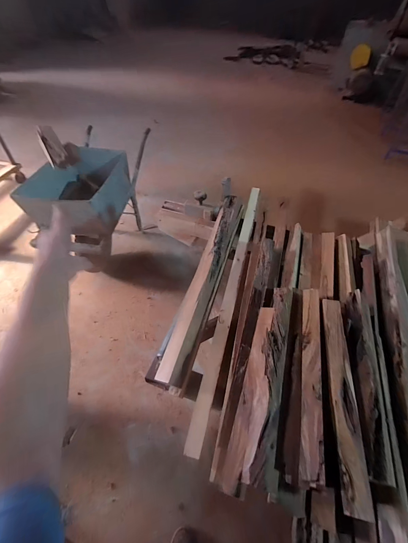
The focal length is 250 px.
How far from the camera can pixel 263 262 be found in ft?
2.34

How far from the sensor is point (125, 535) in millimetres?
1014

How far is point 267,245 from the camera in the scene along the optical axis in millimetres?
729

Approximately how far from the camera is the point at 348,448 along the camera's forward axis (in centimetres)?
39.6

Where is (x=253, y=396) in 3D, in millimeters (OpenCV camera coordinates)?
(94, 240, 483)

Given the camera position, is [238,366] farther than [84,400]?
No

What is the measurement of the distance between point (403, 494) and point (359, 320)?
0.29 m

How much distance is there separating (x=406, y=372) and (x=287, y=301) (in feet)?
0.96

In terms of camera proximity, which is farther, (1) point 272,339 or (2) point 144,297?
(2) point 144,297

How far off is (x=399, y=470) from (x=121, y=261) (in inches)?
68.01

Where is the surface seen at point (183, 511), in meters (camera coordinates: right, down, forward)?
(-0.085, 1.002, 1.053)

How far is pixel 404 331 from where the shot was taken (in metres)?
0.59

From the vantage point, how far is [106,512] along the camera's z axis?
1.04 m

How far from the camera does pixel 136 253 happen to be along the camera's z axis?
1892 millimetres

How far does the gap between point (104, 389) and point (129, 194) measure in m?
1.24

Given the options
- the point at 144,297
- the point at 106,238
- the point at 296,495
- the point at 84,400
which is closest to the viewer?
the point at 296,495

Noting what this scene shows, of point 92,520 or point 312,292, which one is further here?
point 92,520

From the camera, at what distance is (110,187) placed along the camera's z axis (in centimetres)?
137.5

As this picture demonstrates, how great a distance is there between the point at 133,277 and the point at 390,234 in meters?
1.53

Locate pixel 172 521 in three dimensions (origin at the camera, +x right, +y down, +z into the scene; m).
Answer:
(-0.133, 1.041, 1.051)

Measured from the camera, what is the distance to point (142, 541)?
1014 mm

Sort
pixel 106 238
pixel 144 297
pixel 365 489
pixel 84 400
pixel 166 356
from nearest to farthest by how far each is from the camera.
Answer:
pixel 365 489
pixel 166 356
pixel 84 400
pixel 106 238
pixel 144 297

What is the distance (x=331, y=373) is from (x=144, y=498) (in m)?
1.11
